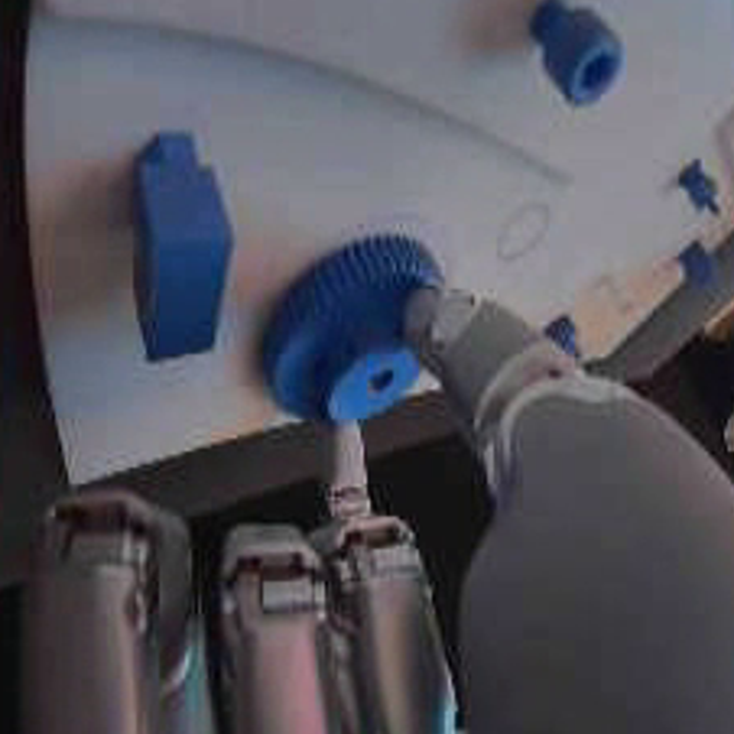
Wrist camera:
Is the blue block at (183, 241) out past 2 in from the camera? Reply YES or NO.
YES.

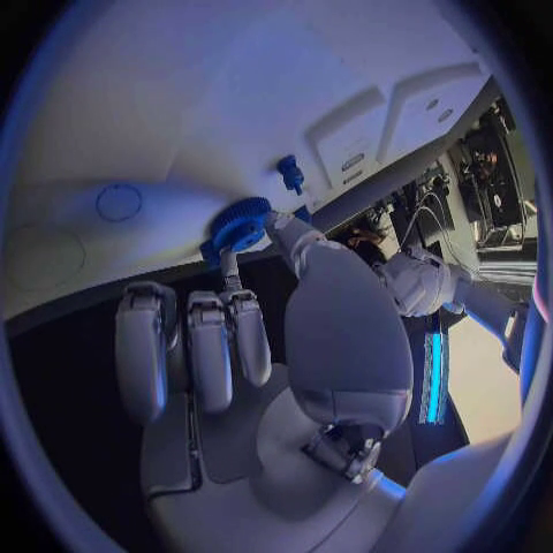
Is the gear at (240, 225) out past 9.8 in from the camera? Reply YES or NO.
NO.

